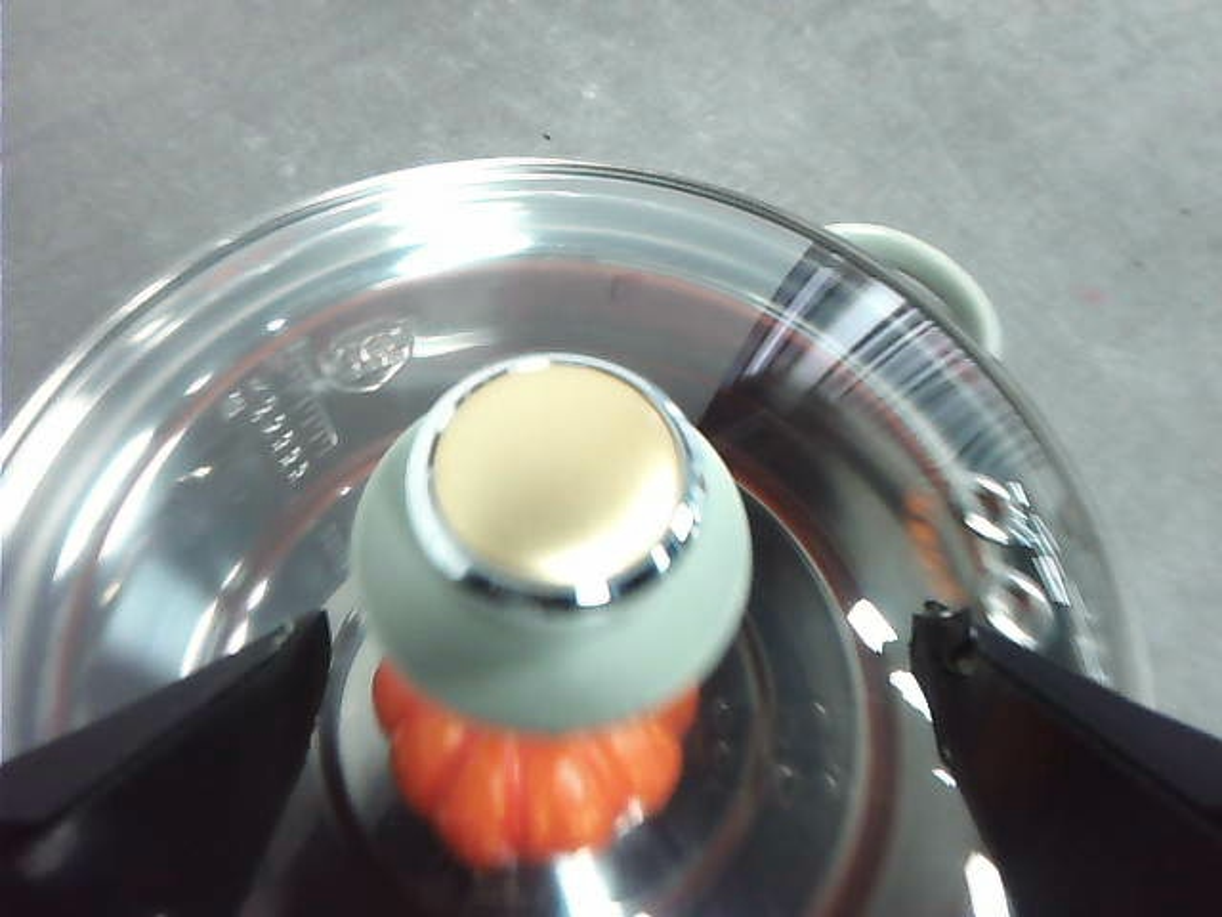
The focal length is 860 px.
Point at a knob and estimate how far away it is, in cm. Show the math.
Location: (552, 518)
Opposite edges: (418, 419), (687, 688)
Size in the image = √((687 − 418)² + (688 − 419)²) = 380 px
Actual size ≈ 6.5 cm
Distance = focal length × actual size / size in the image = 860 × 6.5 / 380 = 14.7 cm
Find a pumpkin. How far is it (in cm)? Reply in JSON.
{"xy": [527, 786], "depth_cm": 20.6}
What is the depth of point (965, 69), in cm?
49.4
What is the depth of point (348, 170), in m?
0.425
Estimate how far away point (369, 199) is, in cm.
23.1
